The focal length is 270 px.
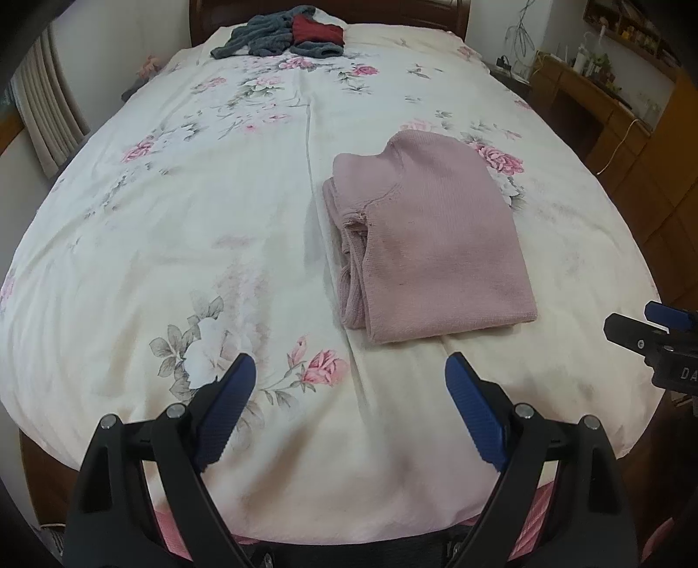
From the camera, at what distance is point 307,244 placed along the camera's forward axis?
0.328 metres

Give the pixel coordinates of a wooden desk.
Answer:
[588, 101]

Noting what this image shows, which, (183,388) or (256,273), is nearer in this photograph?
(183,388)

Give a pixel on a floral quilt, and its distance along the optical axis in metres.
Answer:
[174,244], 0.318 metres

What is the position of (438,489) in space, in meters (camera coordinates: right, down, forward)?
(0.089, 0.202, 0.203)

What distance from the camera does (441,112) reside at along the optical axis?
518 mm

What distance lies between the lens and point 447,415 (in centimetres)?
23.9

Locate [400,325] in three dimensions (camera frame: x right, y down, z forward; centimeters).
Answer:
(4.8, 3.5, 25.1)

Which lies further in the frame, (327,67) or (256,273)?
(327,67)

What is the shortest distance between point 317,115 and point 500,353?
58.7 centimetres

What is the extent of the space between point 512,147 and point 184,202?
0.674m

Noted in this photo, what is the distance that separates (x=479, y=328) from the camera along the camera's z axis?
258 mm

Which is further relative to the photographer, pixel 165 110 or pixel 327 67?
pixel 327 67

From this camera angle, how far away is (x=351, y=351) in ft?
0.886

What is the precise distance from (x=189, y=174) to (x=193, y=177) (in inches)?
0.75

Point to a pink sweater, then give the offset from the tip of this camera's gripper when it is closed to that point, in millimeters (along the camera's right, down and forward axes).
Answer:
(436, 244), offset (90, -80, 138)

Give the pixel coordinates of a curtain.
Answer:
(47, 117)

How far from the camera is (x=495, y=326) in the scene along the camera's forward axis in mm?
257

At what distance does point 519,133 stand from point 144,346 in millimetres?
892

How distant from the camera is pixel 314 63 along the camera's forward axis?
70.3cm

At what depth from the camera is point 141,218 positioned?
344mm
